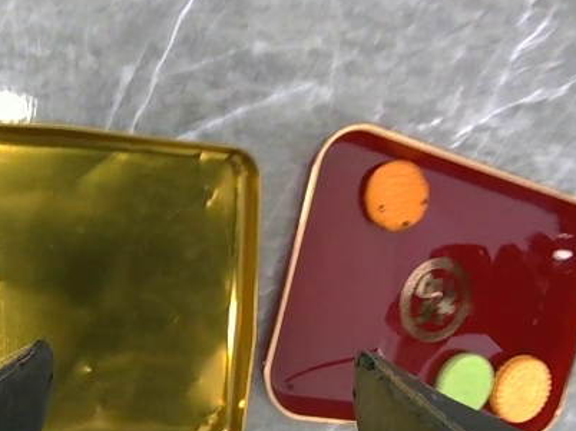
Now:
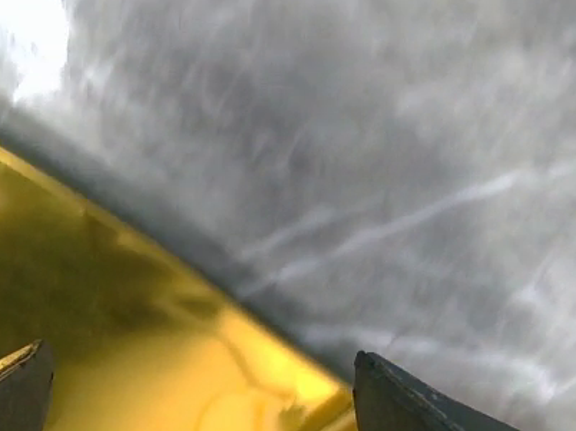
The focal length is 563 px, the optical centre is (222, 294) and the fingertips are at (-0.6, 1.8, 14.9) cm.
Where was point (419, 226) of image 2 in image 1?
[177, 45]
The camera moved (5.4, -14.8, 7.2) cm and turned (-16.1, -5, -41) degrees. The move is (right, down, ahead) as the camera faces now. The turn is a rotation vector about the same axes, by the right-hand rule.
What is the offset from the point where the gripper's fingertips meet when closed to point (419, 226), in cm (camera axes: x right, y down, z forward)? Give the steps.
Same point in image 1: (177, 45)
Lens distortion: small
Corrected for the turn = (177, 45) rotated by (16.1, 5, 41) degrees = (489, -108)
Shift in y = -108 - 226 = -334 px
Pixels from centre = -108 - 294 = -402 px
Depth = (focal length × move down - pixels from centre × move ahead) / shift = (563 × (-14.8) - (-402) × 7.2) / (-334) = (-8332.4 - (-2894.4)) / (-334) = -5438 / (-334) = 16.3 cm
Right of the camera = (x - centre x) × depth / focal length = (419 - 222) × 16.3 / 563 = 5.7 cm
Down from the camera = (y - centre y) × depth / focal length = (226 - 294) × 16.3 / 563 = -2.0 cm
Offset = (right, down, depth) - fingertips = (5.7, -2.0, 16.3) - (-0.6, 1.8, 14.9) = (6.3, -3.8, 1.4) cm
Between the fingers? no
